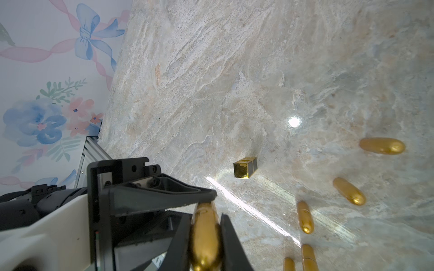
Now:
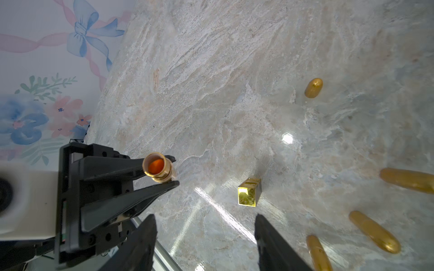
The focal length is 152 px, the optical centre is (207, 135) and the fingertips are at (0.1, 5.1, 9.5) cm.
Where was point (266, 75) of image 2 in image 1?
[257, 62]
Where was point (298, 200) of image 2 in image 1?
[289, 173]
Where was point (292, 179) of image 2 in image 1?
[283, 155]
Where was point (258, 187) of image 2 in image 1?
[251, 163]
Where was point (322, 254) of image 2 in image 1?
[307, 214]
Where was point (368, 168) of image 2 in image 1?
[349, 139]
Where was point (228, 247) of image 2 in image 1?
[231, 218]
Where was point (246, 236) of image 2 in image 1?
[246, 207]
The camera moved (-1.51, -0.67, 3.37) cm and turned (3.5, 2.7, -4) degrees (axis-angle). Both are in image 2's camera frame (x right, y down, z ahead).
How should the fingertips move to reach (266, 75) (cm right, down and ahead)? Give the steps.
In image 1: (257, 62)
Lens distortion: small
Corrected for the turn = (257, 62) rotated by (-3.5, -2.7, 4) degrees = (252, 77)
Parallax in x = 252 - 266 = -14 px
Pixels from centre = 252 - 207 = 45 px
Depth = (focal length * move right - pixels from centre * move ahead) / parallax = (152 * (-1.51) - 45 * 3.37) / (-14) = (-229.52 - 151.65) / (-14) = -381.17 / (-14) = 27.2 cm
Right of the camera ~ 10.7 cm
Down from the camera ~ -10.1 cm
Offset = (right, down, depth) - fingertips = (10.7, -10.1, 27.2) - (0.1, 5.1, 9.5) = (10.6, -15.2, 17.7) cm
Would the fingertips close on that exact spot? no
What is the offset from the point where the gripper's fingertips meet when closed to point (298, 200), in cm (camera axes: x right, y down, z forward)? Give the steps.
In image 1: (289, 173)
Lens distortion: small
Corrected for the turn = (289, 173) rotated by (-3.5, -2.7, 4) degrees = (278, 187)
Parallax in x = 278 - 298 = -20 px
Pixels from centre = 278 - 207 = 71 px
Depth = (focal length * move right - pixels from centre * move ahead) / parallax = (152 * (-1.51) - 71 * 3.37) / (-20) = (-229.52 - 239.27) / (-20) = -468.79 / (-20) = 23.4 cm
Right of the camera ~ 14.1 cm
Down from the camera ~ 9.3 cm
Offset = (right, down, depth) - fingertips = (14.1, 9.3, 23.4) - (0.1, 5.1, 9.5) = (14.0, 4.2, 13.9) cm
Would the fingertips close on that exact spot? no
